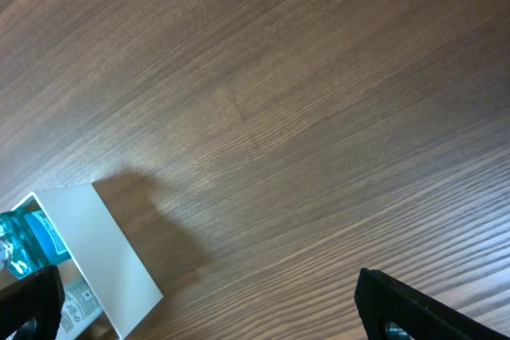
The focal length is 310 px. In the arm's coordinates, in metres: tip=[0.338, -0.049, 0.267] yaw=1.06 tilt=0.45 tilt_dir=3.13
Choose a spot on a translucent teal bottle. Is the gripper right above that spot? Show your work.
Translucent teal bottle: pixel (22, 248)
Where the gripper would land: (270, 190)
Gap right in the image ≈ -0.235 m
Gap up in the image ≈ -0.054 m
Image right, in the arm's axes = (cos(yaw), sin(yaw)) = (cos(1.06), sin(1.06)) = (0.489, 0.872)
Image up, in the arm's axes = (-sin(yaw), cos(yaw)) = (-0.872, 0.489)
Move = gap right · image right + gap up · image up = -0.235 · (0.489, 0.872) + (-0.054) · (-0.872, 0.489) = (-0.068, -0.231) m
New position = tip + move = (0.338, -0.049) + (-0.068, -0.231) = (0.270, -0.280) m
Distance to move = √((-0.068)² + (-0.231)²) = 0.241 m
Lined up (within 0.02 m)? 0.241 ≥ 0.02, so no
